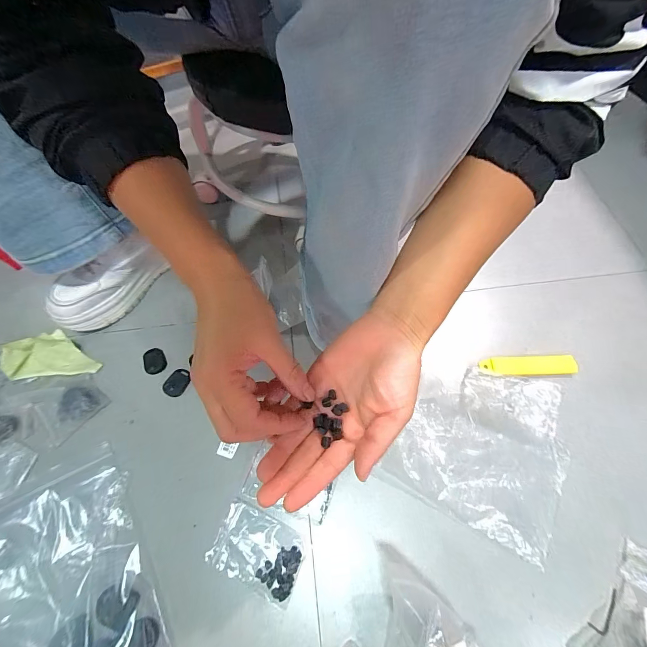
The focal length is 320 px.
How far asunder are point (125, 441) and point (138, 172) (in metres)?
0.343

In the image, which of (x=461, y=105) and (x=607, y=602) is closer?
(x=461, y=105)

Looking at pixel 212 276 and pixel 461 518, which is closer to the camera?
pixel 212 276

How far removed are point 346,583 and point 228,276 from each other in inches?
13.85

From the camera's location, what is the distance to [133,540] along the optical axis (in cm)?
35.4

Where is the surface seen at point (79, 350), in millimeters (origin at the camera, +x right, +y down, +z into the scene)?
(-355, 39, 468)

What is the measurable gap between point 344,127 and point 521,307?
451 mm

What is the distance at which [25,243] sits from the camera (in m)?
0.372

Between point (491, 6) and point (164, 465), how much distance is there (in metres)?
0.480

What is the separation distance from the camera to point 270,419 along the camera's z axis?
0.682ft

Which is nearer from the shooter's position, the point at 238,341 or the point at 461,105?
the point at 461,105

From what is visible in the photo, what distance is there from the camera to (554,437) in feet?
1.330

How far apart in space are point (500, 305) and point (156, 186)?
483mm

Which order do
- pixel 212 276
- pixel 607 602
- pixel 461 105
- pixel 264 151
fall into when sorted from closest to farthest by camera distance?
1. pixel 461 105
2. pixel 212 276
3. pixel 607 602
4. pixel 264 151

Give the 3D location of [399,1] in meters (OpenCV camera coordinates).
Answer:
(0.025, -0.105, 0.105)

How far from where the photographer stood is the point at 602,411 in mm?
428

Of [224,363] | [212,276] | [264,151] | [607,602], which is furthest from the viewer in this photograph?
[264,151]

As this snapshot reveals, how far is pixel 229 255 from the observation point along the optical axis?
8.99 inches

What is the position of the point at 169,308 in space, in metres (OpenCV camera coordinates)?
(-0.238, -0.023, 0.501)

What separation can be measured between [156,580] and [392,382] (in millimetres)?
345

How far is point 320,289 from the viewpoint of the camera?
0.309 meters

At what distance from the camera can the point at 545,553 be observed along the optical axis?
35.9 cm

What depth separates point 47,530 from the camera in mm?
352
